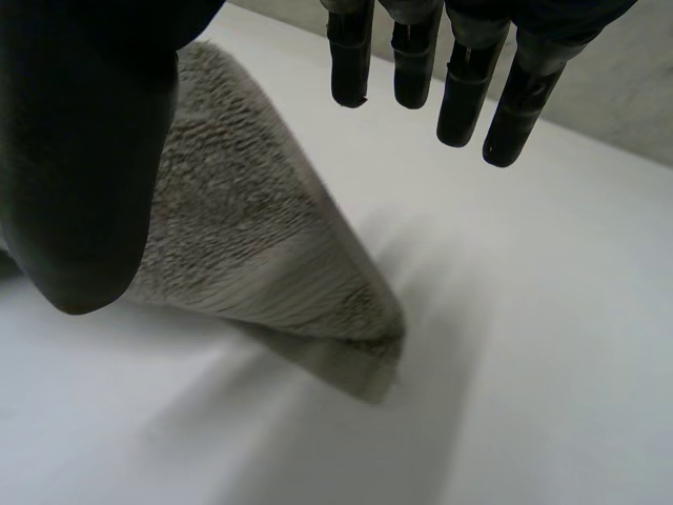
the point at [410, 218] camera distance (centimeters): 30.3
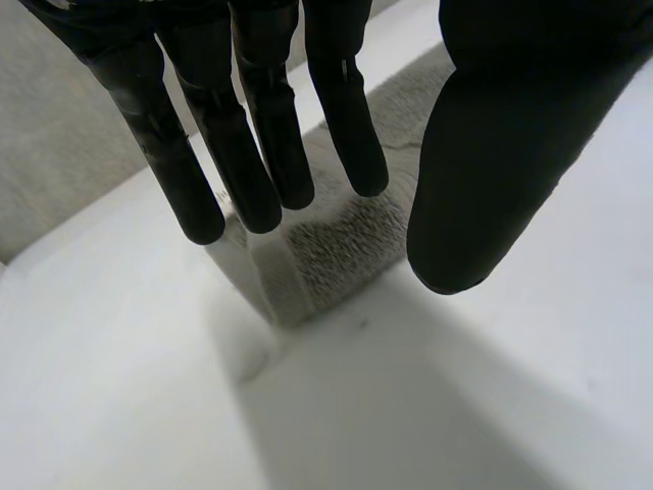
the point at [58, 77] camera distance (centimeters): 56.8
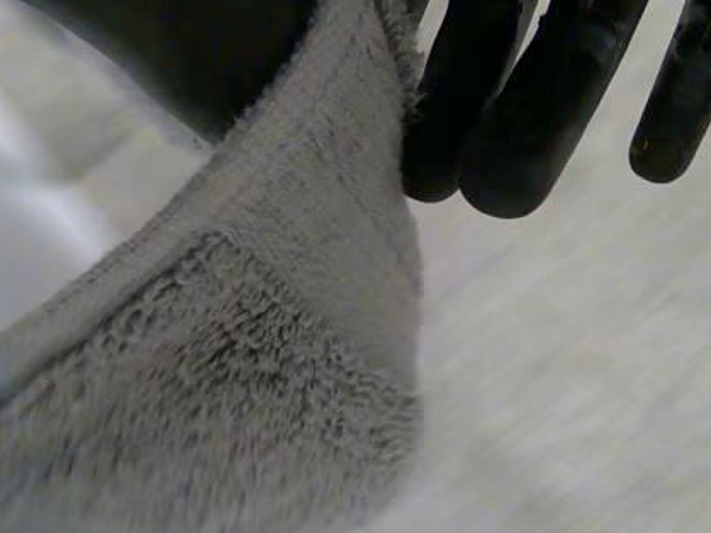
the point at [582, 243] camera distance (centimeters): 58.4
